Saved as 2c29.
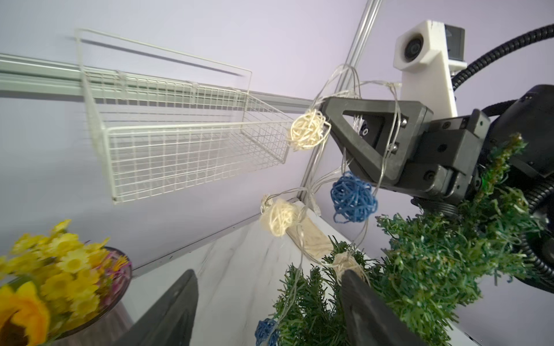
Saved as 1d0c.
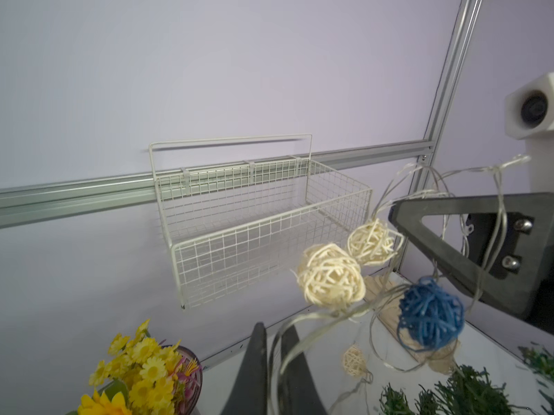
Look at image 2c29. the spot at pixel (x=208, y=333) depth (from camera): 38 centimetres.
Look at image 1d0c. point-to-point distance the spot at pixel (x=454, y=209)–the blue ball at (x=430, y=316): 6 centimetres.
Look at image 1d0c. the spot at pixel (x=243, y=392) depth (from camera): 6 centimetres.
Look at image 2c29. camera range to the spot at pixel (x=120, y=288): 22 centimetres.
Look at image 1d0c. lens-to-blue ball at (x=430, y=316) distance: 11 centimetres.
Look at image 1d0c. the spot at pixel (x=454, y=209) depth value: 14 centimetres.
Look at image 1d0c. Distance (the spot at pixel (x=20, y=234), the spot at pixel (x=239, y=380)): 36 centimetres.
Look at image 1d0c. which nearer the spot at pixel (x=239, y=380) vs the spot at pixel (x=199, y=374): The spot at pixel (x=239, y=380).
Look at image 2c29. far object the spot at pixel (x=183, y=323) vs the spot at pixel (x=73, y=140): The spot at pixel (x=73, y=140).
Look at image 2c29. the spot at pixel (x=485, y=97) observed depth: 48 centimetres.
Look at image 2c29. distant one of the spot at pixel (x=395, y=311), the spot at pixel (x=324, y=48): The spot at pixel (x=324, y=48).
